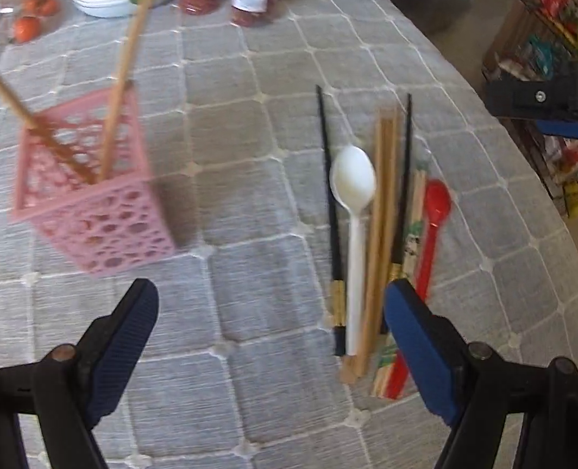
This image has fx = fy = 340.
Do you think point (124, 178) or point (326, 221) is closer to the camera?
point (124, 178)
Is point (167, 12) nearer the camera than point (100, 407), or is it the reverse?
point (100, 407)
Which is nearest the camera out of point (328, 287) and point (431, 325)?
point (431, 325)
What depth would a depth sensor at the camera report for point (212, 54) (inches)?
12.3 in
